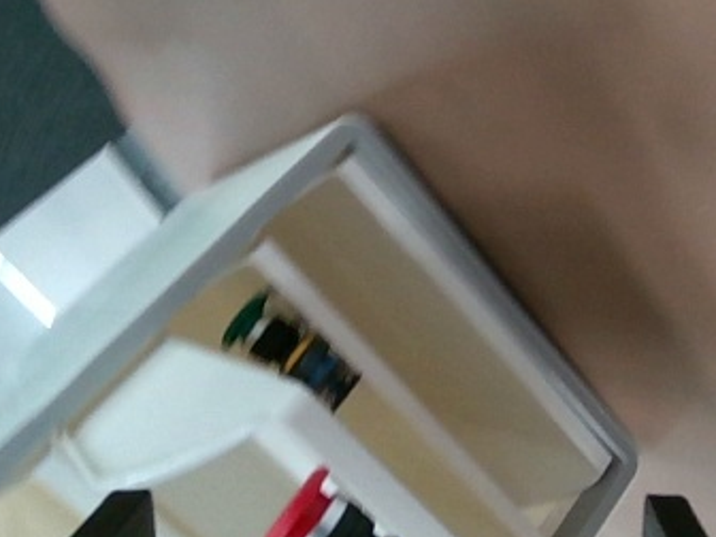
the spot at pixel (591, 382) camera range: 18.8 inches
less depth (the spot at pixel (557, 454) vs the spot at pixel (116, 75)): the spot at pixel (557, 454)
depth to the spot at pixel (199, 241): 17.0 inches
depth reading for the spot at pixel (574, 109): 12.0 inches
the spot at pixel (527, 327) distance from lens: 18.5 inches
